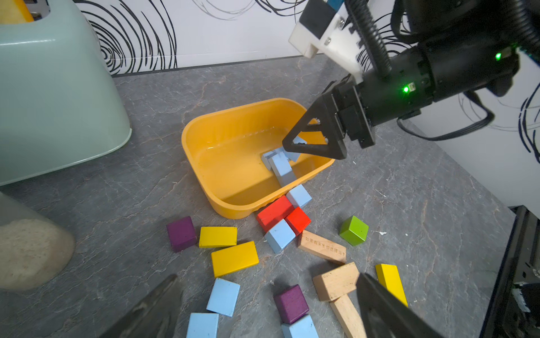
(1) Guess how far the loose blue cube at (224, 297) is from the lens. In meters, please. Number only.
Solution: 0.213
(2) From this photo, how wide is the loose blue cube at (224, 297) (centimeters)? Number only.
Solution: 3.0
